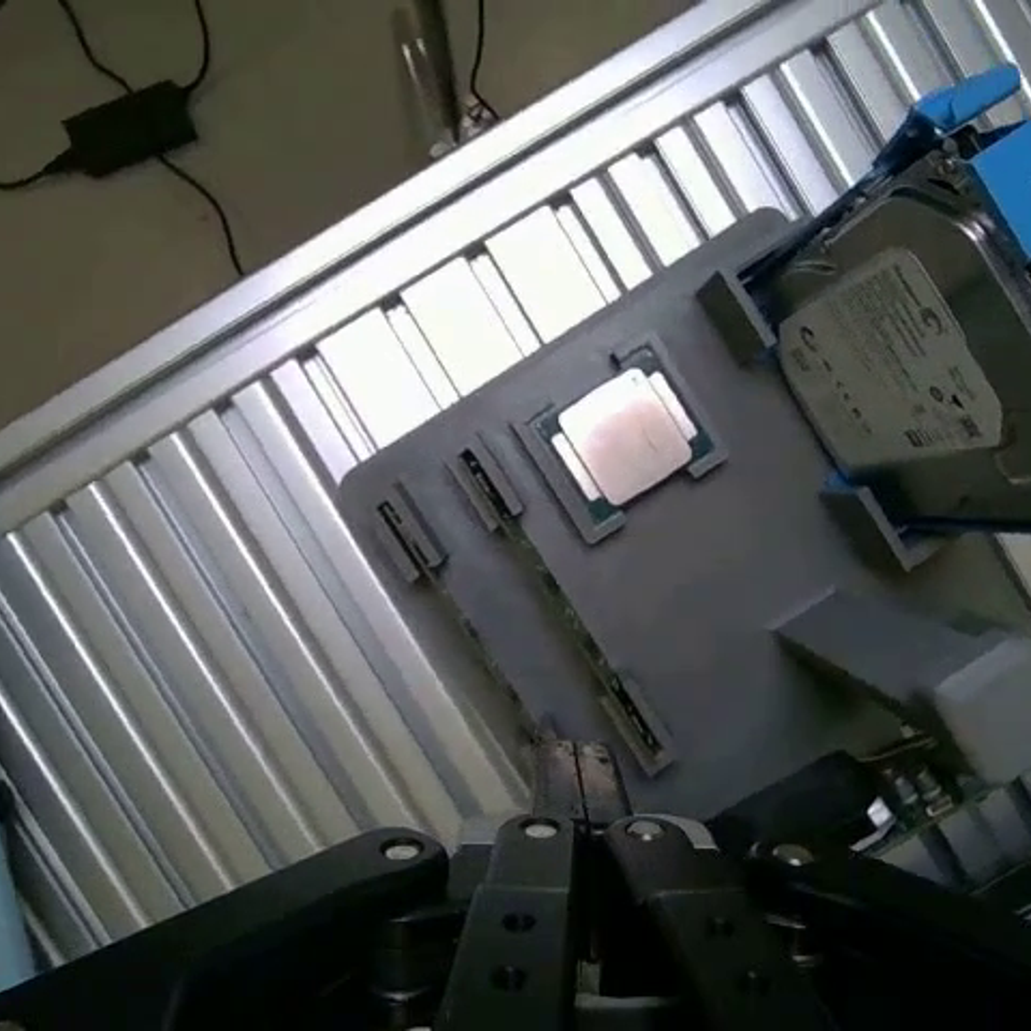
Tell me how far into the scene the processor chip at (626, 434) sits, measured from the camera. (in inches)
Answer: 12.6 in
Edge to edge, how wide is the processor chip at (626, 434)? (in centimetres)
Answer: 4.9 cm
